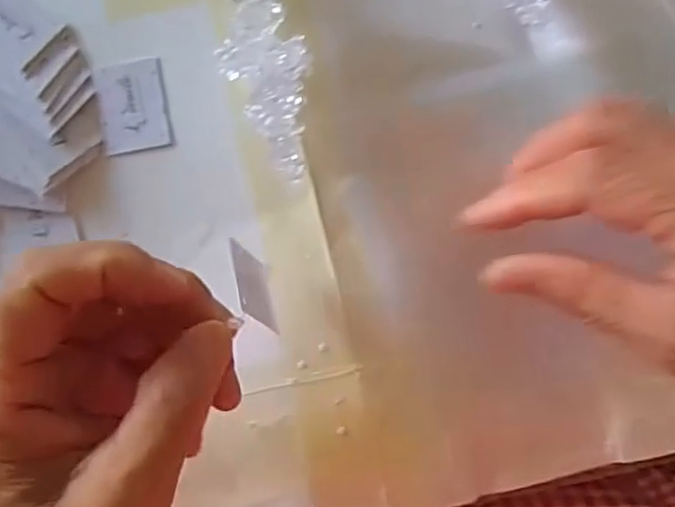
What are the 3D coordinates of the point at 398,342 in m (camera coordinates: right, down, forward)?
(0.025, 0.037, 0.285)

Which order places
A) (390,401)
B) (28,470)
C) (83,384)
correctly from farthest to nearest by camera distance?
(390,401), (83,384), (28,470)

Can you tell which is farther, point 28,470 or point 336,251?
point 336,251

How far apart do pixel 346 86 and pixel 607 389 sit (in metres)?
0.170

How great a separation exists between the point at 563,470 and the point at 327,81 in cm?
19.5

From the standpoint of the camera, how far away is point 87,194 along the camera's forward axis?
0.292m

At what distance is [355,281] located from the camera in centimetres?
28.5

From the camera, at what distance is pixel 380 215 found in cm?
28.7

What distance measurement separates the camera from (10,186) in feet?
0.947

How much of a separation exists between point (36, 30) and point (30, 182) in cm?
7.2

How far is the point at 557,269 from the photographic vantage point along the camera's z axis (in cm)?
22.4

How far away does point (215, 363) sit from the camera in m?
0.201

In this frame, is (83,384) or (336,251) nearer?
(83,384)

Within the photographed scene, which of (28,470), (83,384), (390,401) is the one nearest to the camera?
(28,470)

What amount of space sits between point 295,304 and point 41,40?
169 mm

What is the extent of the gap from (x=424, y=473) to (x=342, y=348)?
0.202 feet

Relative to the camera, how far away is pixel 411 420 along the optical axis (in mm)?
285

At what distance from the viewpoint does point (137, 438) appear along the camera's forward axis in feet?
0.598

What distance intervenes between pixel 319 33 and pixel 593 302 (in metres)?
0.160

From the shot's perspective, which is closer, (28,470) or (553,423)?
(28,470)

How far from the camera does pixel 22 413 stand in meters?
0.181

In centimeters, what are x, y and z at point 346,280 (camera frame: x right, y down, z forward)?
(0.4, 1.1, 28.5)

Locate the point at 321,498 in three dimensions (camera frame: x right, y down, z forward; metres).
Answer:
(-0.007, 0.103, 0.288)
